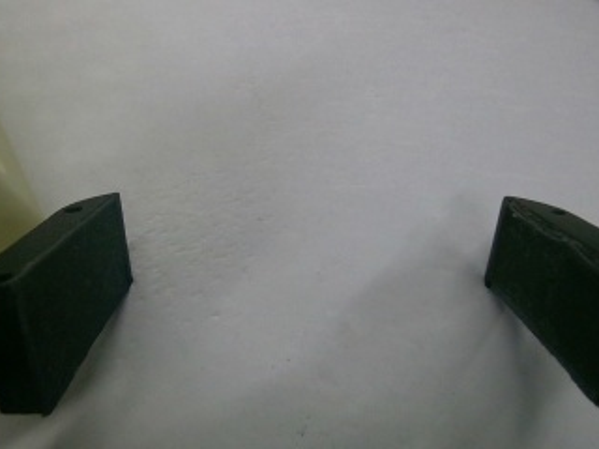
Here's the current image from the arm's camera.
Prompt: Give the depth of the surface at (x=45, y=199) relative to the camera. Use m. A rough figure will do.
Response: around 0.10 m

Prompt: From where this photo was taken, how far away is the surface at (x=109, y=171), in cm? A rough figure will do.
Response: around 11 cm

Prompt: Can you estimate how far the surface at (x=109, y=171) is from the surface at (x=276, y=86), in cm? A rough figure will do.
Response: around 6 cm

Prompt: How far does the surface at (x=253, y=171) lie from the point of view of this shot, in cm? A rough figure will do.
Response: around 11 cm

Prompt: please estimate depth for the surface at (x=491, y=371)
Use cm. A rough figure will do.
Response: around 9 cm

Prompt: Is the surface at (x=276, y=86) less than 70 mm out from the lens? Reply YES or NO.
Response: NO

